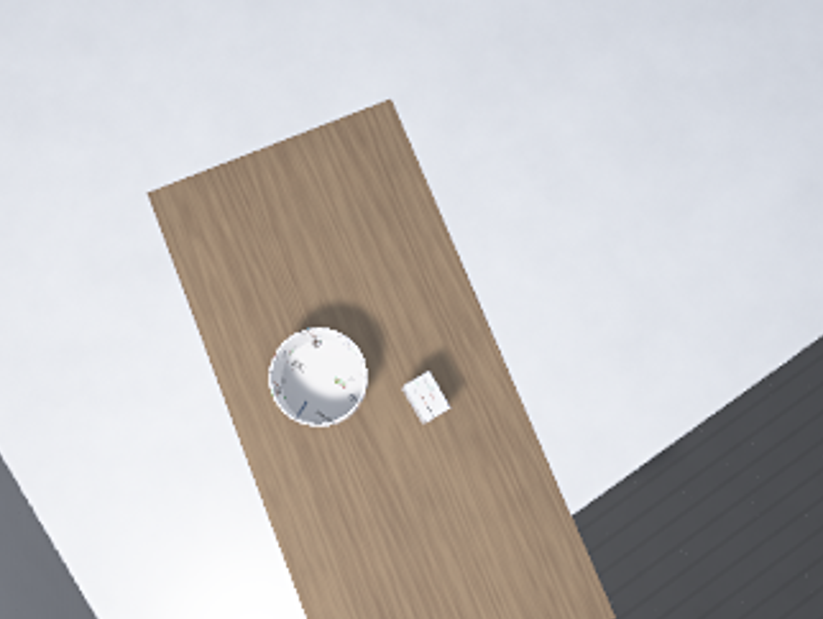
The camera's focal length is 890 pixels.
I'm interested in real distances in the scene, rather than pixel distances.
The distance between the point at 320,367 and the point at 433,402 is 0.141 m.
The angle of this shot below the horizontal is 81°.
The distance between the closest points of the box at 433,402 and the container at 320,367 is 0.037 m.
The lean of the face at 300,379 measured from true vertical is 90°.
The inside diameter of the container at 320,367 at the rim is 0.093 m.
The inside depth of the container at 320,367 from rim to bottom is 0.077 m.
